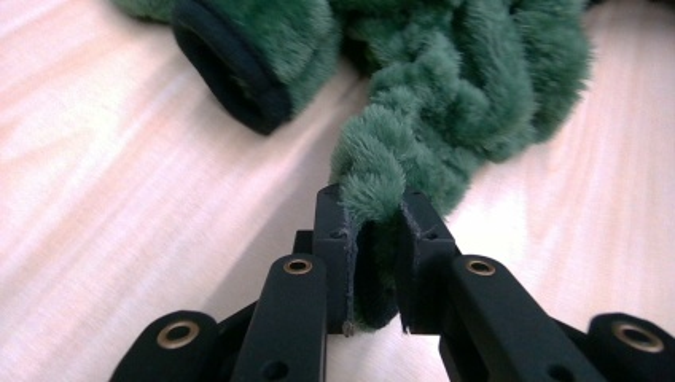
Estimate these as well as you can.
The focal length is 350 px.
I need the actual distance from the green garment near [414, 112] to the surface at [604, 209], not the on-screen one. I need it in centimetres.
approx. 11.7cm
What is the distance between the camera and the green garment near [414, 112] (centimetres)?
approx. 10.6cm
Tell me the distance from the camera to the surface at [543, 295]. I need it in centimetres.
approx. 13.3cm
